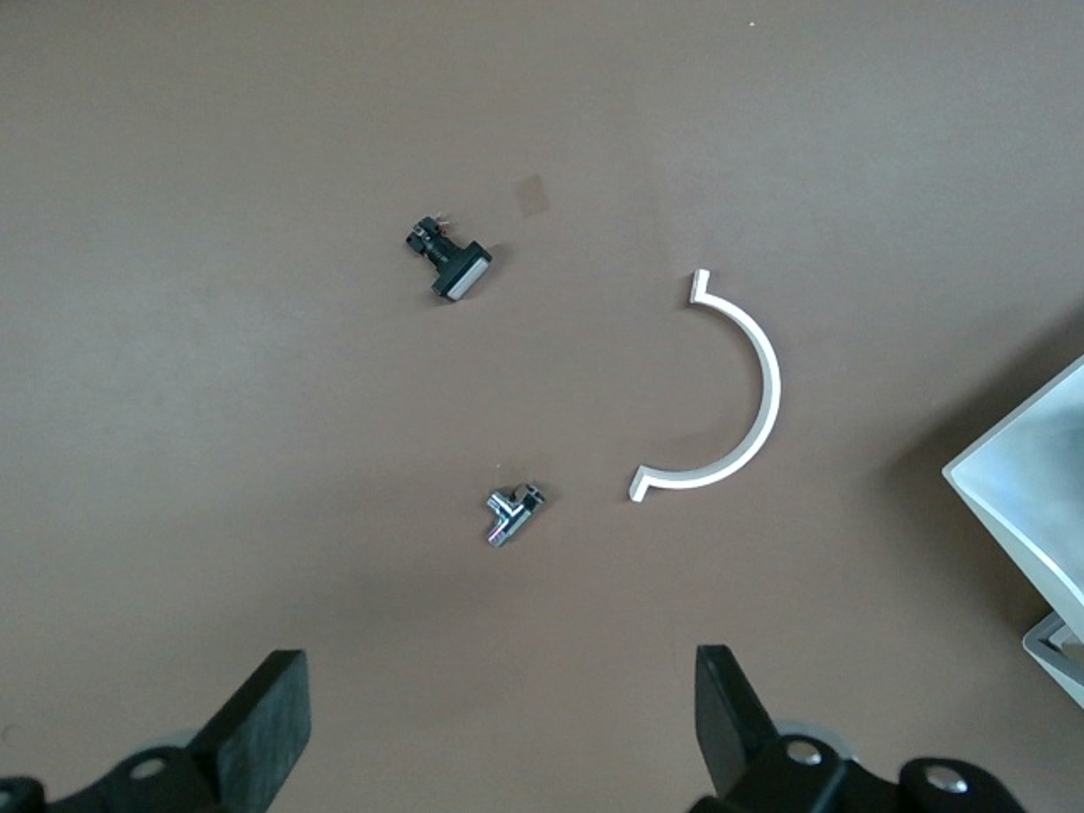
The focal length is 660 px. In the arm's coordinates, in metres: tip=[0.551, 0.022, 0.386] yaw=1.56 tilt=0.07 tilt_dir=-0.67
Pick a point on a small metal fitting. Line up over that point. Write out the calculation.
Small metal fitting: at (517, 503)
Going straight down, the gripper lands at: (555, 420)
Offset right in the image ≈ -0.032 m
Offset up in the image ≈ -0.067 m
Image right, in the arm's axes = (cos(yaw), sin(yaw)) = (cos(1.56), sin(1.56)) = (0.011, 1.000)
Image up, in the arm's axes = (-sin(yaw), cos(yaw)) = (-1.000, 0.011)
Move = offset right × image right + offset up × image up = -0.032 × (0.011, 1.000) + (-0.067) × (-1.000, 0.011) = (0.067, -0.033) m
New position = tip + move = (0.551, 0.022) + (0.067, -0.033) = (0.618, -0.011) m
Length of the move = √(0.067² + (-0.033)²) = 0.075 m
Already lined up (within 0.02 m)? 0.075 ≥ 0.02, so no
